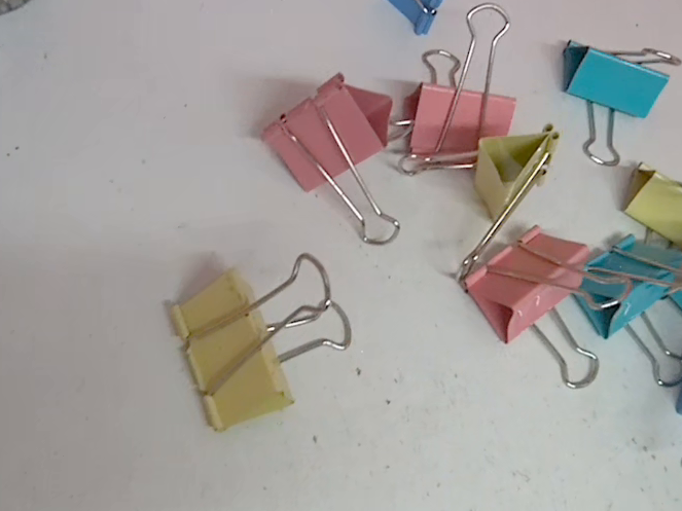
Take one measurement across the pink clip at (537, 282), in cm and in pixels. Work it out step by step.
True span ≈ 3.4 cm
Endpoints: (509, 246), (555, 304)
Span in pixels = √((555 - 509)² + (304 - 246)²) = 74 px
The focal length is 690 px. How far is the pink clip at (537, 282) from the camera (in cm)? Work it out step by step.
Depth = focal length · true span / span in pixels = 690 · 3.4 / 74 = 31.7 cm
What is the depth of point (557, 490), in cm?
30.0
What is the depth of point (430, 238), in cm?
33.0
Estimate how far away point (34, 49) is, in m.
0.307
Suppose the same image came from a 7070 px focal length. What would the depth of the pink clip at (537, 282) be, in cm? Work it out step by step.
Depth = focal length · true span / span in pixels = 7070 · 3.4 / 74 = 324.8 cm
